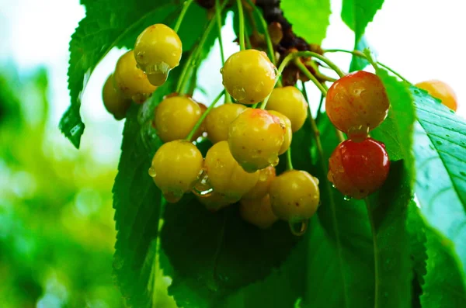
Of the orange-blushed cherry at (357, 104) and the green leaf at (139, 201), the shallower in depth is the orange-blushed cherry.
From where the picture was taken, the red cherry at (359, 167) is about 254 millimeters away.
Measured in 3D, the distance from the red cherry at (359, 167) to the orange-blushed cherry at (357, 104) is 24 millimeters.
